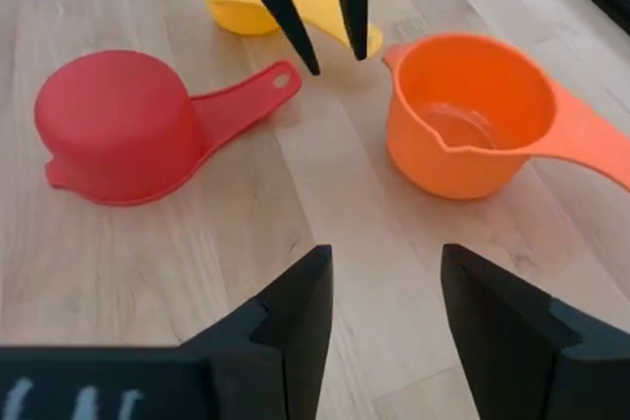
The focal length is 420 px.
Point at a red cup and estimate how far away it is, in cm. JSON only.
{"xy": [131, 134], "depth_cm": 19.0}
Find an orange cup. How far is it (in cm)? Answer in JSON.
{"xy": [482, 114], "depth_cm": 25.6}
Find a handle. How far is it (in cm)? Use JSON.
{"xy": [583, 141], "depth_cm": 20.0}
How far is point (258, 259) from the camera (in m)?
0.204
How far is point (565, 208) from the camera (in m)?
0.237
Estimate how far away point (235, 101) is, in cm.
25.0
